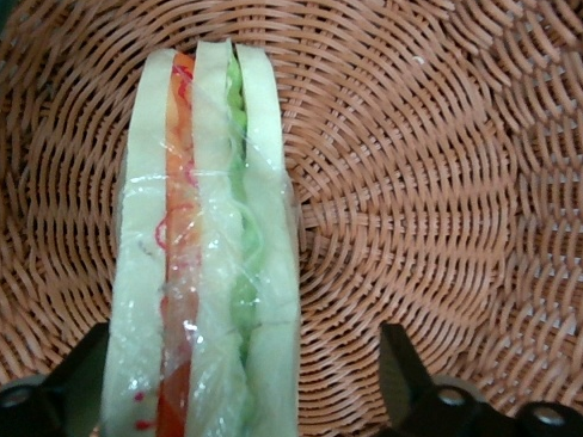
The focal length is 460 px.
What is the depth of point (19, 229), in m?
0.206
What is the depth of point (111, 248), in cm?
20.5
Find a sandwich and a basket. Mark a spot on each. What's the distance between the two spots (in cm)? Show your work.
Sandwich: pixel (203, 274), depth ≈ 12.2 cm
Basket: pixel (477, 131), depth ≈ 19.5 cm
Difference in the image plane ≈ 11.2 cm
Depth difference = 19.5 − 12.2 = 7.3 cm
Total distance = √(difference in the image plane² + depth difference²) = √(11.2² + 7.3²) = 13.4 cm
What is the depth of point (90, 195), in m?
0.204
